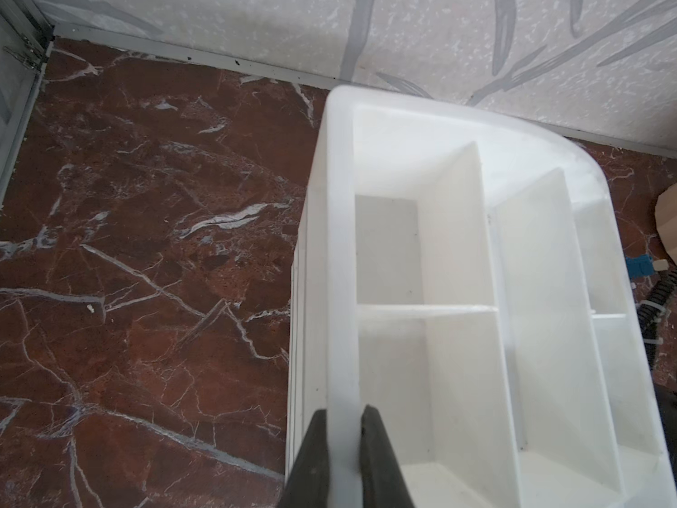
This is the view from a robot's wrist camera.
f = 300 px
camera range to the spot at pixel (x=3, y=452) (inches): 11
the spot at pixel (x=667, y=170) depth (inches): 20
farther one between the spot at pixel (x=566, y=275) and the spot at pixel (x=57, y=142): spot at pixel (x=57, y=142)
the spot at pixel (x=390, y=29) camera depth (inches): 15
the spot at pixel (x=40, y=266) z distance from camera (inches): 12
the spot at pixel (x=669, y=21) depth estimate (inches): 14
